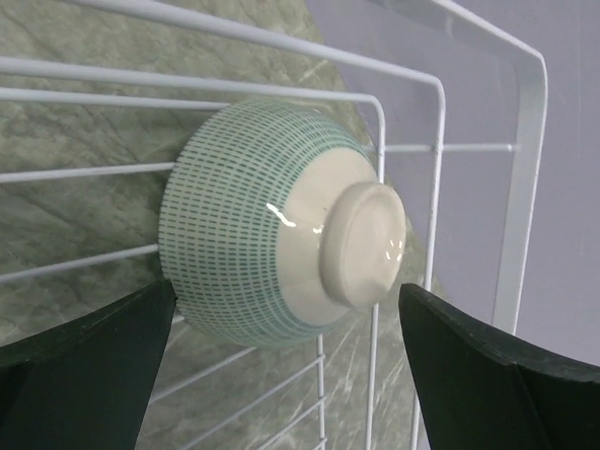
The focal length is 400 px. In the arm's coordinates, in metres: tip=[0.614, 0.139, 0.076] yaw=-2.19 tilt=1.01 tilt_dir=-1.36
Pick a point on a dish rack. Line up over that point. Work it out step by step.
Dish rack: pixel (182, 17)
Where the gripper would land: (283, 290)
Offset right in the image: about -0.002 m
Offset up in the image: about 0.105 m
Image right, in the arm's axes = (cos(yaw), sin(yaw)) = (cos(-2.19), sin(-2.19)) = (-0.580, -0.814)
Image up, in the arm's axes = (-sin(yaw), cos(yaw)) = (0.814, -0.580)
Move = offset right * image right + offset up * image up = -0.002 * (-0.580, -0.814) + 0.105 * (0.814, -0.580) = (0.087, -0.059) m
New position = tip + move = (0.614, 0.139) + (0.087, -0.059) = (0.701, 0.080) m
Distance to move = sqrt(0.087^2 + (-0.059)^2) = 0.105 m
Already lined up (within 0.02 m)? 0.105 >= 0.02, so no
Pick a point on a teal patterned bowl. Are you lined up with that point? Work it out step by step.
Teal patterned bowl: pixel (282, 232)
Where the gripper would land: (283, 290)
Offset right in the image: about -0.004 m
Offset up in the image: about 0.023 m
Image right, in the arm's axes = (cos(yaw), sin(yaw)) = (cos(-2.19), sin(-2.19)) = (-0.580, -0.814)
Image up, in the arm's axes = (-sin(yaw), cos(yaw)) = (0.814, -0.580)
Move = offset right * image right + offset up * image up = -0.004 * (-0.580, -0.814) + 0.023 * (0.814, -0.580) = (0.021, -0.010) m
New position = tip + move = (0.614, 0.139) + (0.021, -0.010) = (0.635, 0.129) m
Distance to move = sqrt(0.021^2 + (-0.010)^2) = 0.023 m
Lined up (within 0.02 m)? 0.023 >= 0.02, so no
